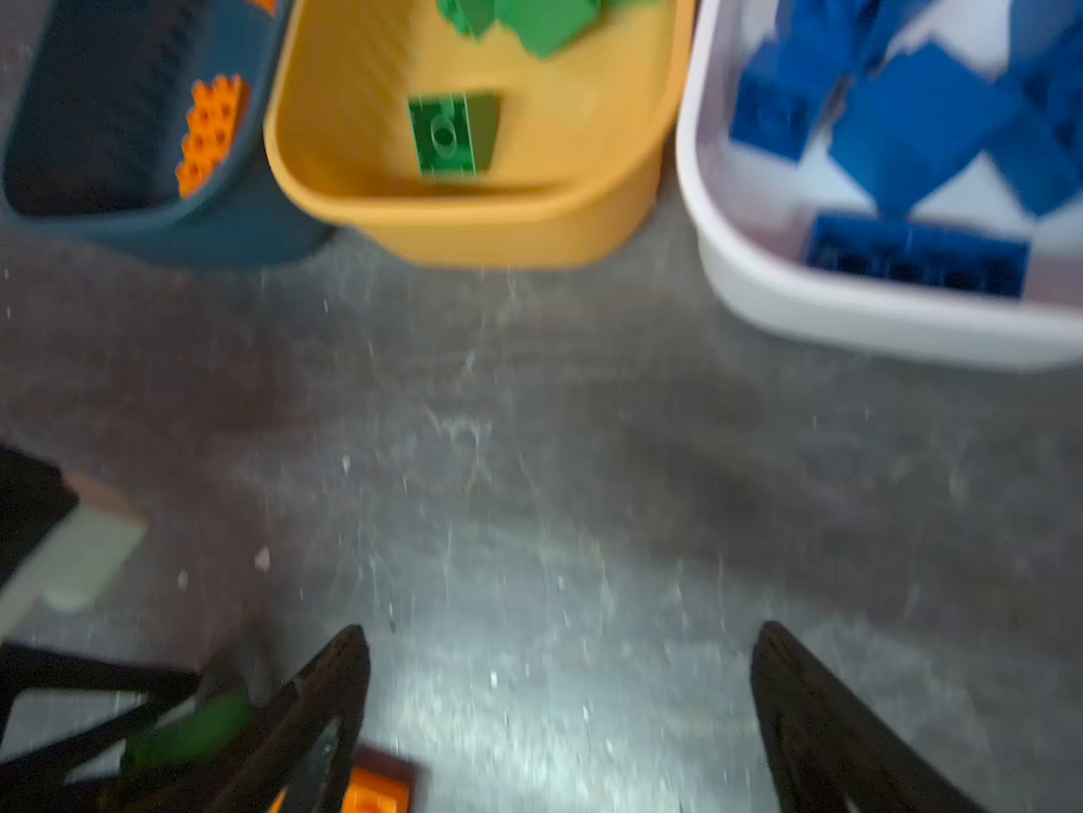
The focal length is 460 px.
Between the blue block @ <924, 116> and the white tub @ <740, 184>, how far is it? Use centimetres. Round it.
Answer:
6
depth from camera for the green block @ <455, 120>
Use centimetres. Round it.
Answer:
21
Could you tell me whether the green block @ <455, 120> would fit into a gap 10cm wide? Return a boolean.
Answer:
True
